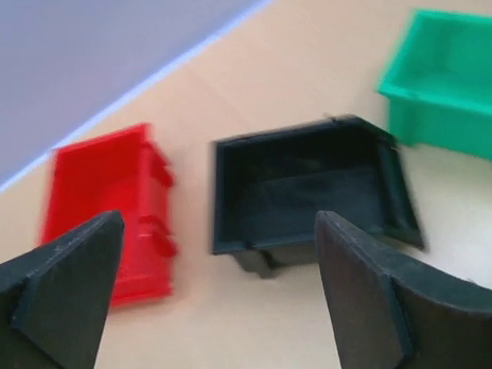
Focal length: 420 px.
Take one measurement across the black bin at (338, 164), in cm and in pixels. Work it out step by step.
Actual span: about 17.7 cm
Edges: (214, 213), (404, 178)
Apparent span = sqrt((404 - 214)^2 + (213 - 178)^2) = 193 px
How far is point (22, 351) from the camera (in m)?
0.081
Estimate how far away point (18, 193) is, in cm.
56.6
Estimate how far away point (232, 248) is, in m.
0.344
